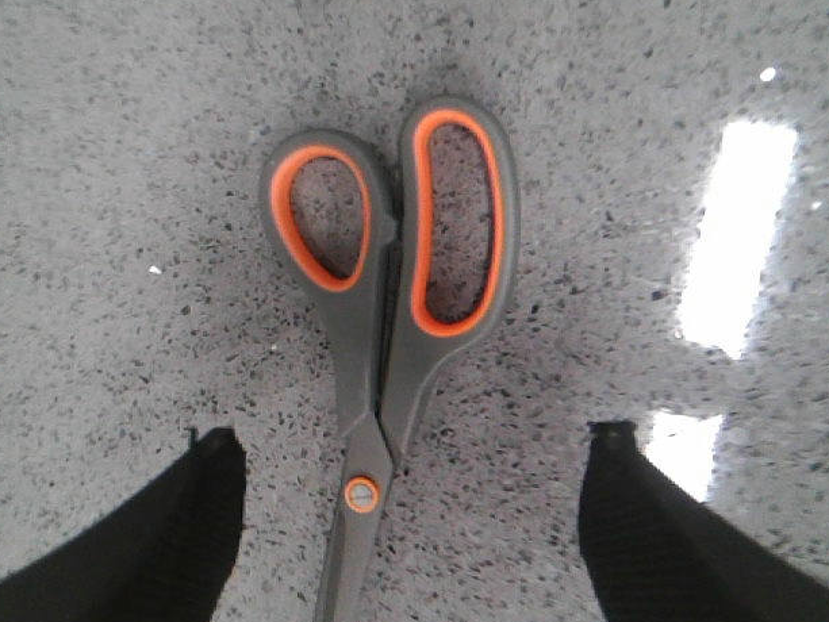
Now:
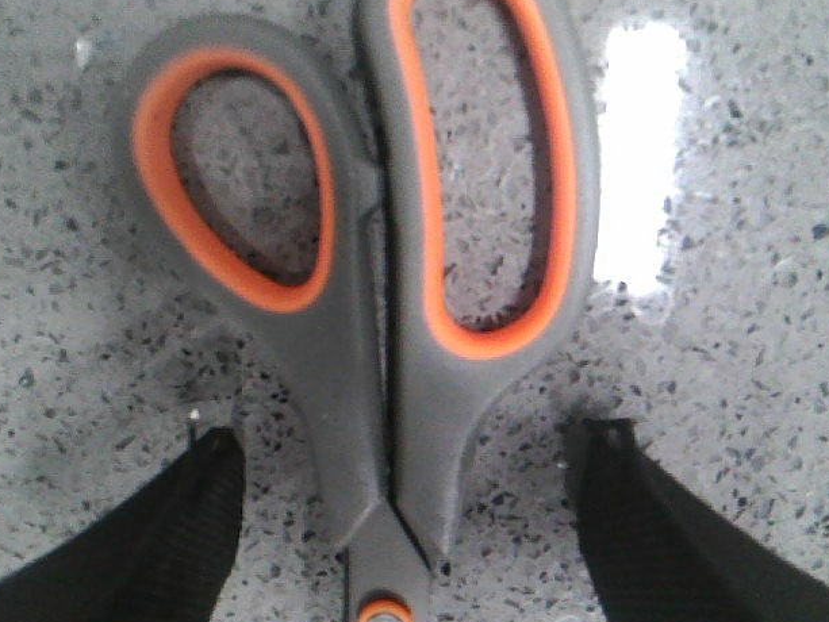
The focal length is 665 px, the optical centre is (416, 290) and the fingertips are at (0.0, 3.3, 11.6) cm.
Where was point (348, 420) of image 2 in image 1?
[358, 361]
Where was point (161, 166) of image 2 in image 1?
[282, 201]
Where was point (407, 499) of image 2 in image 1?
[385, 416]
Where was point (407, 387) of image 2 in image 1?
[395, 347]
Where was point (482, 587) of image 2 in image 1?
[426, 488]
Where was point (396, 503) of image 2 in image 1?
[380, 418]
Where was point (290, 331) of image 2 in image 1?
[334, 304]
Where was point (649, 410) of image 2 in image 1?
[542, 390]
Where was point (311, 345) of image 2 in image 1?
[345, 313]
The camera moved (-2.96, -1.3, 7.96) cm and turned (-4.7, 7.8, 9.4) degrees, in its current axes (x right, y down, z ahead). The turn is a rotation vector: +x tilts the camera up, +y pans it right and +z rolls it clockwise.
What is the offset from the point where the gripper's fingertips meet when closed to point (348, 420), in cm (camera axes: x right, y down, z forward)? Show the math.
In image 1: (358, 361)
Lens distortion: small
Corrected for the turn = (358, 361) rotated by (4.7, -7.8, -9.4) degrees = (274, 323)
Shift in y = 323 - 420 = -97 px
Pixels from centre = 323 - 290 = 33 px
Depth = (focal length * move down - pixels from centre * move ahead) / shift = (665 * (-1.3) - 33 * 7.96) / (-97) = (-864.5 - 262.68) / (-97) = -1127.18 / (-97) = 11.6 cm
Right of the camera = (x - centre x) * depth / focal length = (348 - 416) * 11.6 / 665 = -1.2 cm
Down from the camera = (y - centre y) * depth / focal length = (420 - 290) * 11.6 / 665 = 2.3 cm
From the fingertips = (right, down, depth) - fingertips = (-1.2, 2.3, 11.6) - (0.0, 3.3, 11.6) = (-1.2, -1.0, 0.0) cm
Would the fingertips close on that exact spot? yes
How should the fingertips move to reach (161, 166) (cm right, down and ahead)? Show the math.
In image 1: (282, 201)
Lens distortion: small
Corrected for the turn = (282, 201) rotated by (4.7, -7.8, -9.4) degrees = (164, 172)
Shift in y = 172 - 166 = 6 px, too small to triangulate
Depth by eye ~ 11.1 cm
Right of the camera = (x - centre x) * depth / focal length = (161 - 416) * 11.1 / 665 = -4.3 cm
Down from the camera = (y - centre y) * depth / focal length = (166 - 290) * 11.1 / 665 = -2.1 cm
From the fingertips = (right, down, depth) - fingertips = (-4.3, -2.1, 11.1) - (0.0, 3.3, 11.6) = (-4.3, -5.4, -0.5) cm
Would the fingertips close on that exact spot? no
